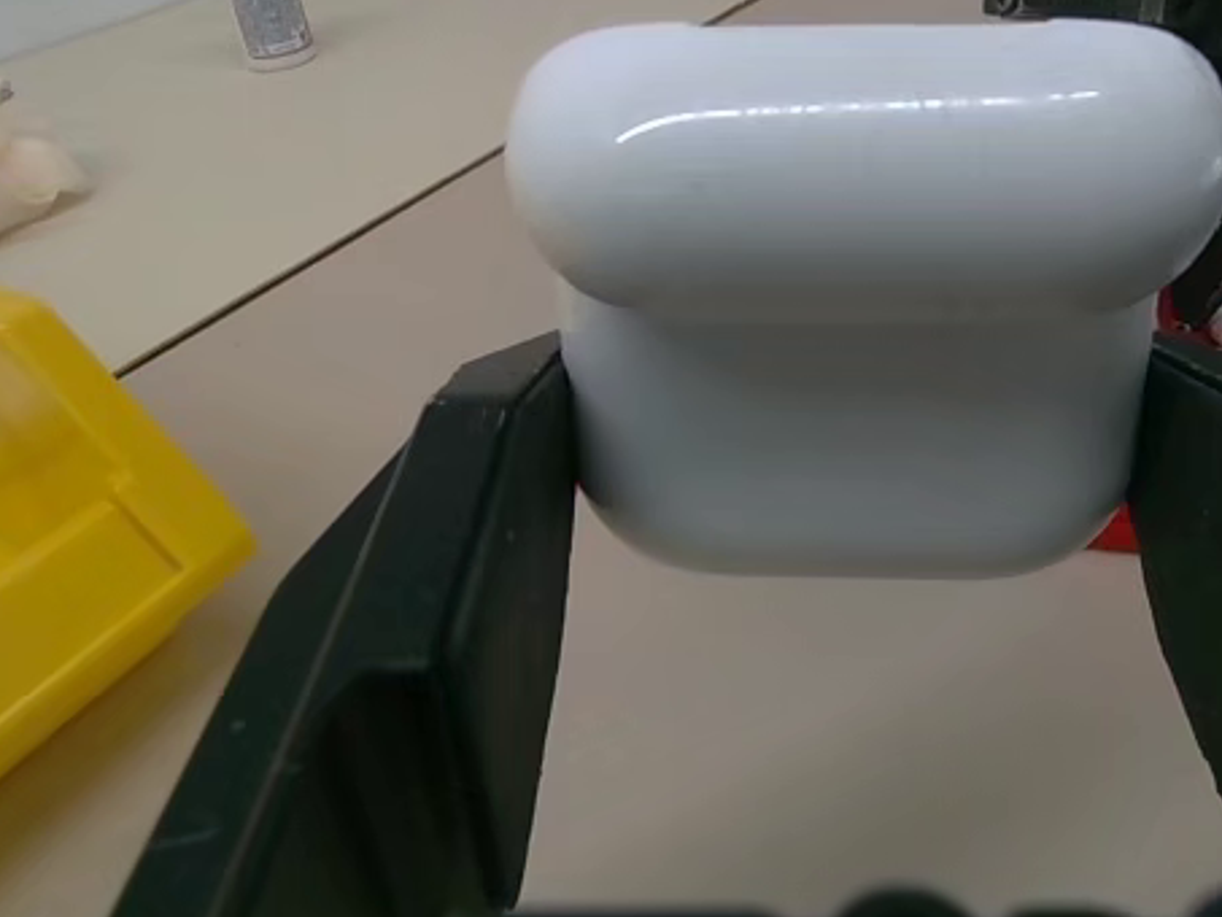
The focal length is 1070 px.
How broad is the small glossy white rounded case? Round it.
It measures about 5 cm.
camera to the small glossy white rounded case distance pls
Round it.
The camera is 8 cm from the small glossy white rounded case.
